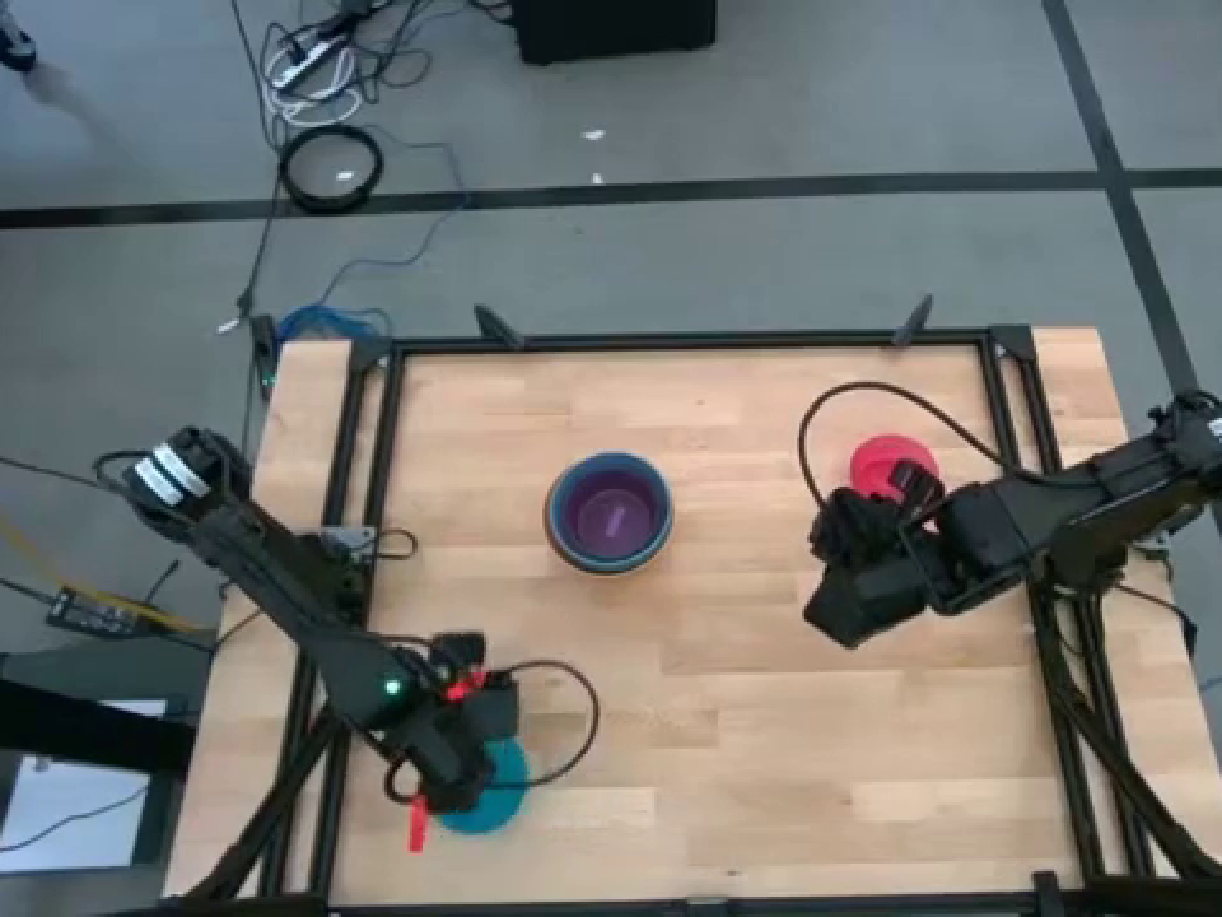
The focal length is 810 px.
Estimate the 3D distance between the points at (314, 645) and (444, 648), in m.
0.22
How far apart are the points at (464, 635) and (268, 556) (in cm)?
27.0
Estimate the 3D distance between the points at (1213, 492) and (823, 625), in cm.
33.8
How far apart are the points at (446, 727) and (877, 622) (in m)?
0.40
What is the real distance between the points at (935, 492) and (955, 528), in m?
0.17
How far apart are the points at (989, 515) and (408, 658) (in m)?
0.50
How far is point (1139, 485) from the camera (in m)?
0.61
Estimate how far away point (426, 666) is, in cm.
72.8
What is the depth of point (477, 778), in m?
0.73
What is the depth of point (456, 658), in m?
0.88
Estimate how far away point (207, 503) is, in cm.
70.9
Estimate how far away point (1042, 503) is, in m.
0.61
